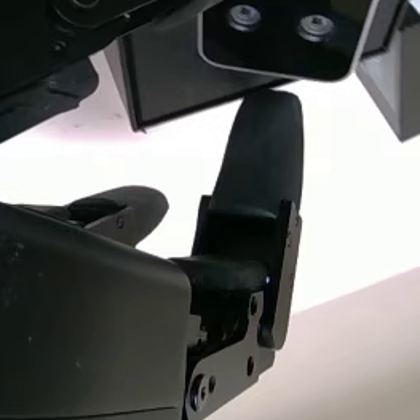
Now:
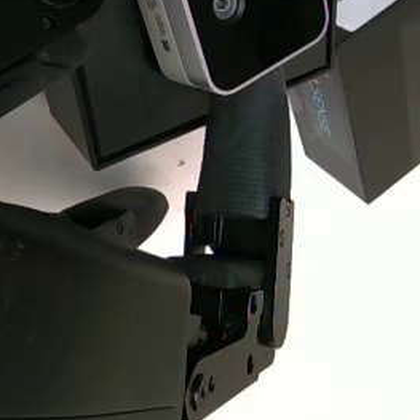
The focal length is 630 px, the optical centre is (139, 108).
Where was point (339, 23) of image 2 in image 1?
[413, 1]
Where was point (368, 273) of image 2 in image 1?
[393, 160]
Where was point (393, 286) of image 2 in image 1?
[416, 169]
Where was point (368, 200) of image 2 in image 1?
[404, 138]
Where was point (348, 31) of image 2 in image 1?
out of view
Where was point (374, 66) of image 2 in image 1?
out of view
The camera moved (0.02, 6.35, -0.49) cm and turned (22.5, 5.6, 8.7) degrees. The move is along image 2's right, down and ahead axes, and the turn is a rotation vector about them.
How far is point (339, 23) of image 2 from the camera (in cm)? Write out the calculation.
In image 1: (413, 1)
Lens distortion: small
Without the rotation = (413, 1) rotated by (-22.5, -5.6, -8.7) degrees = (342, 216)
Disparity in y = 216 - 23 = 193 px
Pixels from centre = 216 - 108 = 108 px
Depth = (focal length * move down - pixels from centre * move ahead) / disparity = (630 * 6.35 - 108 * (-0.49)) / 193 = (4000.5 - (-52.92)) / 193 = 4053.42 / 193 = 21.0 cm
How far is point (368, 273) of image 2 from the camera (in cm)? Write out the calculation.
In image 1: (393, 160)
Lens distortion: small
Without the rotation = (393, 160) rotated by (-22.5, -5.6, -8.7) degrees = (371, 384)
Disparity in y = 384 - 273 = 111 px
Pixels from centre = 384 - 108 = 276 px
Depth = (focal length * move down - pixels from centre * move ahead) / disparity = (630 * 6.35 - 276 * (-0.49)) / 111 = (4000.5 - (-135.24)) / 111 = 4135.74 / 111 = 37.3 cm
